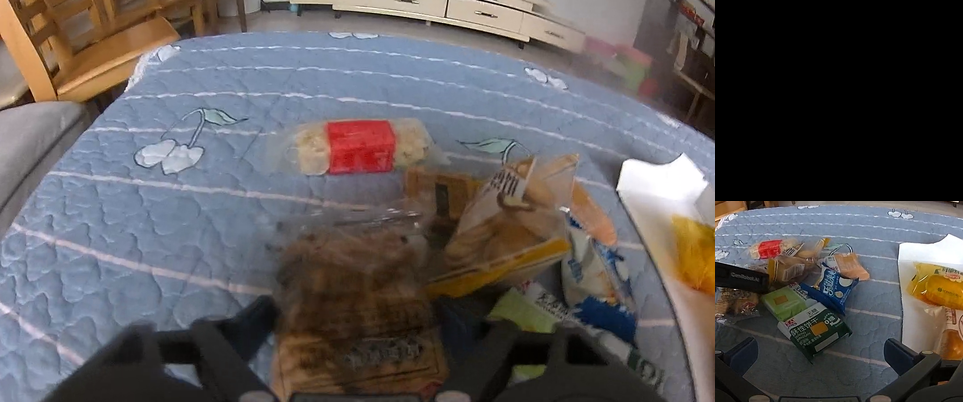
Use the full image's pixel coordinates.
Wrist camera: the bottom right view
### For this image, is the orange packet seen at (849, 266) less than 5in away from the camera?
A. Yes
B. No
B

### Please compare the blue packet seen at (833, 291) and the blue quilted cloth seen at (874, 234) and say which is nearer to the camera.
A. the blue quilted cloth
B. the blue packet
B

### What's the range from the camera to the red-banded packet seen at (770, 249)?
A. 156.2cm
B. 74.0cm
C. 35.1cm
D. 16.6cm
C

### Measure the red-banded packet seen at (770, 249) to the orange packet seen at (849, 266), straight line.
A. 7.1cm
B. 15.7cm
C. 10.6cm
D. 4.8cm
B

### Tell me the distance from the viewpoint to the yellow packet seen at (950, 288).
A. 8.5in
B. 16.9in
A

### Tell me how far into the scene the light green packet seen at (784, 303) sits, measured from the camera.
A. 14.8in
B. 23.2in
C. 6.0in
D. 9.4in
D

